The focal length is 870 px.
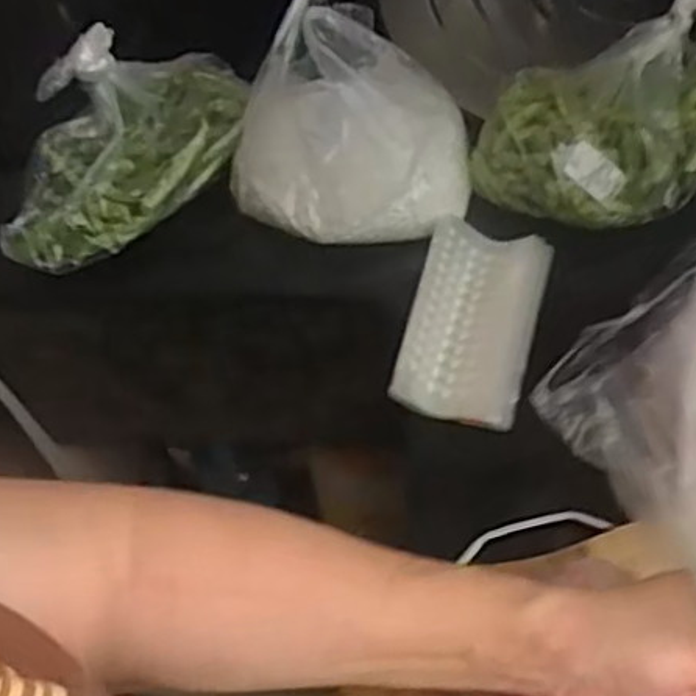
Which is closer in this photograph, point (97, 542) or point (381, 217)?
point (97, 542)

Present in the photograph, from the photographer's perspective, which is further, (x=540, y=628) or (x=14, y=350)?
(x=14, y=350)

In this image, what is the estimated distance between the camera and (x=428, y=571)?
40.5cm

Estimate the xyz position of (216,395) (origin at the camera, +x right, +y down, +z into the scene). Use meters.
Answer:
(-0.140, 0.051, 0.958)

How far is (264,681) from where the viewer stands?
395mm

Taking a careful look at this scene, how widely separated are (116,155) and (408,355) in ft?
1.004

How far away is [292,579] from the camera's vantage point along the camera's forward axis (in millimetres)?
395

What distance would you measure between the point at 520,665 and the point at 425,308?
1.057ft

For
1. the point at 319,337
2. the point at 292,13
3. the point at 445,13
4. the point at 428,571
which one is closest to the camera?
the point at 428,571

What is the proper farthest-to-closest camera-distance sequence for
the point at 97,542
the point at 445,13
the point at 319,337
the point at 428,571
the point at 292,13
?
the point at 445,13
the point at 319,337
the point at 292,13
the point at 428,571
the point at 97,542

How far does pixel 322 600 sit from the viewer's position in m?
0.392

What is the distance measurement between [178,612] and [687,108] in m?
0.589

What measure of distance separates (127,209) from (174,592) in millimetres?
432

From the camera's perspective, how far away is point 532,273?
2.346 feet

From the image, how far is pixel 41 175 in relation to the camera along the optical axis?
744mm

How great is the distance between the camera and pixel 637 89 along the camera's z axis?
2.175ft

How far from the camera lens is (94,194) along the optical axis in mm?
734

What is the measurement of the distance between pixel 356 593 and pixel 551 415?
21.2 cm

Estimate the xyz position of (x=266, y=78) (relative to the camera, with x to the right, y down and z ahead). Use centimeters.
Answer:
(-6.2, -20.8, 67.3)

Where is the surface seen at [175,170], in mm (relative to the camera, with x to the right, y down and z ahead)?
(-142, -149, 738)

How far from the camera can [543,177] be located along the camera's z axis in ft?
2.286

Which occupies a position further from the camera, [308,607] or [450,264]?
[450,264]

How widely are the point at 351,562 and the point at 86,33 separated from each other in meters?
0.476
